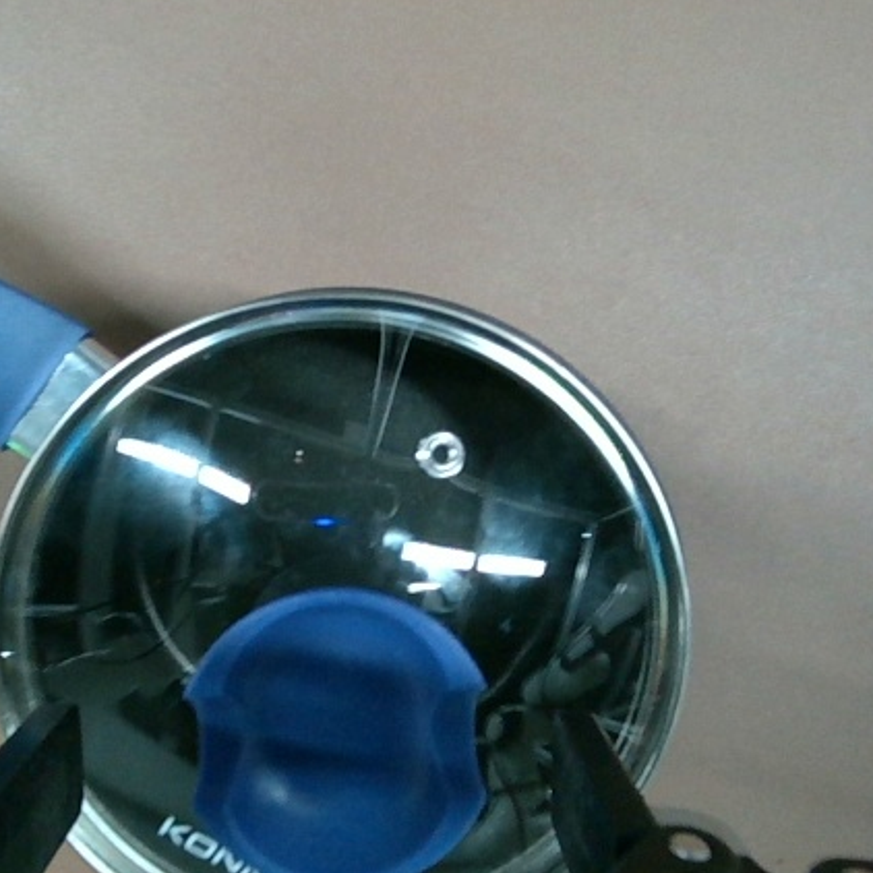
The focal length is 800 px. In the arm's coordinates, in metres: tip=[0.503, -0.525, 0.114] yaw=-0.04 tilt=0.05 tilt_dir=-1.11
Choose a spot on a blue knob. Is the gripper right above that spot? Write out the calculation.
Blue knob: pixel (334, 733)
Going straight down, the gripper lands at: (318, 756)
Gap right in the picture ~ 0.005 m
Gap up in the picture ~ 0.010 m
Picture right, in the arm's axes = (cos(yaw), sin(yaw)) = (cos(-0.04), sin(-0.04)) = (0.999, -0.040)
Picture up, in the arm's axes = (-sin(yaw), cos(yaw)) = (0.040, 0.999)
Move = gap right * picture right + gap up * picture up = 0.005 * (0.999, -0.040) + 0.010 * (0.040, 0.999) = (0.005, 0.010) m
Target = tip + move = (0.503, -0.525) + (0.005, 0.010) = (0.508, -0.515) m
Distance to move = sqrt(0.005**2 + 0.010**2) = 0.011 m
Lined up (within 0.02 m)? 0.011 < 0.02, so yes
